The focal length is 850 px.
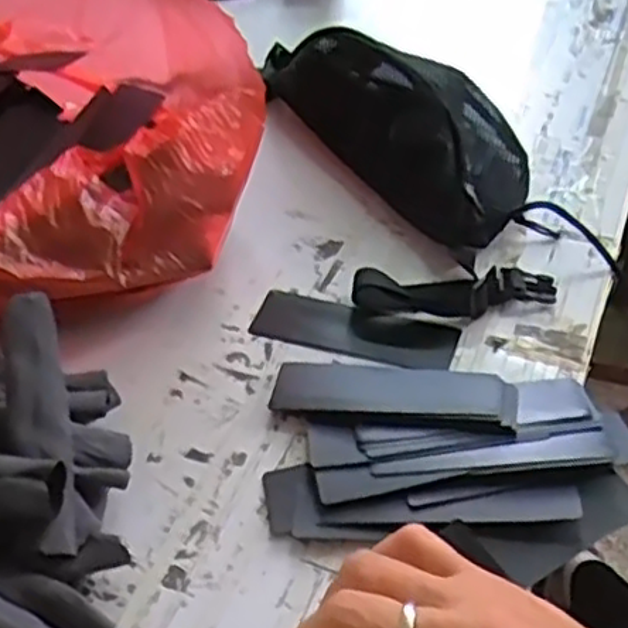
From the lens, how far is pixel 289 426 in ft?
1.839

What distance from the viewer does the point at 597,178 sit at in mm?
723

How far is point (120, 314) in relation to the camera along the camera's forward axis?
0.644 m

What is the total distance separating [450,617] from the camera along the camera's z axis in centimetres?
27.1

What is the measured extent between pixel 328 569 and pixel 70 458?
0.161 metres

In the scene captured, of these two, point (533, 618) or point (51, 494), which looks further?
point (51, 494)

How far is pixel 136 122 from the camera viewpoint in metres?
0.773

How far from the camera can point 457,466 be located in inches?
20.42

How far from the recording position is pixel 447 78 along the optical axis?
747 millimetres

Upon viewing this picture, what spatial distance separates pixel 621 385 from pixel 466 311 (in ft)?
3.340

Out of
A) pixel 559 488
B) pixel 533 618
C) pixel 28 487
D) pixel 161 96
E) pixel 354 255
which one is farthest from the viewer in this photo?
pixel 161 96

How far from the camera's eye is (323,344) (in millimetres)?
615

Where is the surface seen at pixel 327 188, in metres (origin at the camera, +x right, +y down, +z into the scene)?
(0.012, -0.106, 0.727)

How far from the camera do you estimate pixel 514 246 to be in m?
0.670

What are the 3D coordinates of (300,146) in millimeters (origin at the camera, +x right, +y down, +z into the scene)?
(-12, -148, 758)

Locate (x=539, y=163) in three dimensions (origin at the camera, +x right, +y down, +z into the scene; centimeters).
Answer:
(19.7, -13.1, 73.8)

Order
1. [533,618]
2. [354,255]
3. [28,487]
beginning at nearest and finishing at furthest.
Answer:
[533,618] → [28,487] → [354,255]

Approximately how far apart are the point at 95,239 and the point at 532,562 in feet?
1.144

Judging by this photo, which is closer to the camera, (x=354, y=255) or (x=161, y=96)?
(x=354, y=255)

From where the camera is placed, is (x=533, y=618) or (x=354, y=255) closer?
(x=533, y=618)

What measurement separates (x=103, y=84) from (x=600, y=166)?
0.456 metres

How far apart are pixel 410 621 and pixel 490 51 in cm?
68.3

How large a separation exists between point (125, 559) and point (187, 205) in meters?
0.243
